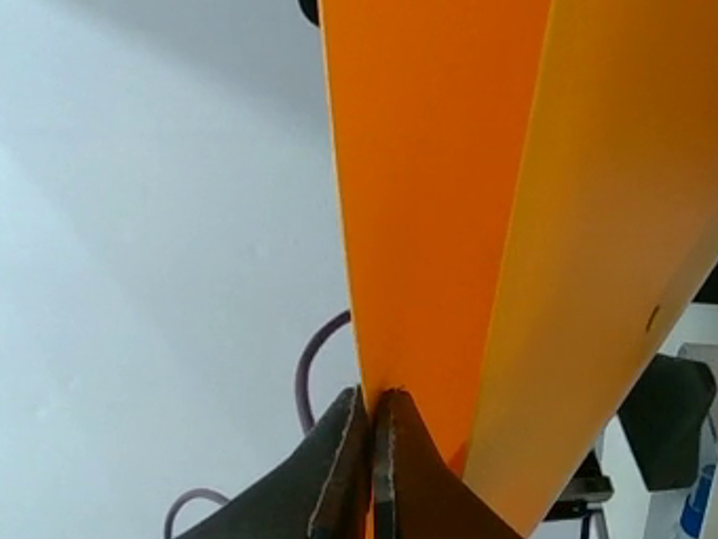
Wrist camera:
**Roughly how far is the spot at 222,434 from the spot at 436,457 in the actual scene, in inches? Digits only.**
37.9

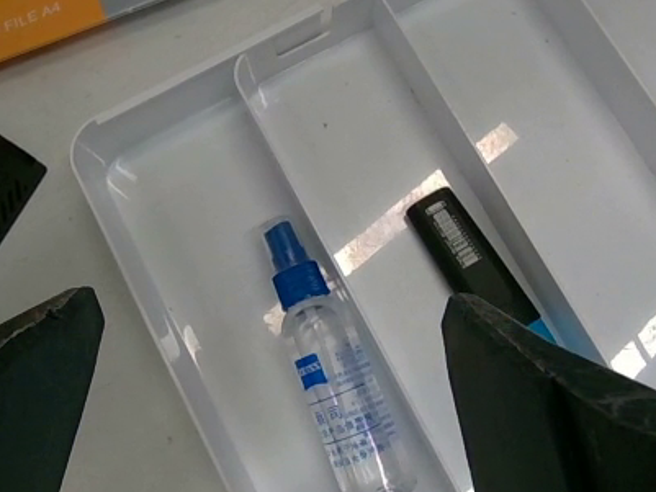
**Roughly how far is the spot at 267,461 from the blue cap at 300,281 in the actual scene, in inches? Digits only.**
3.3

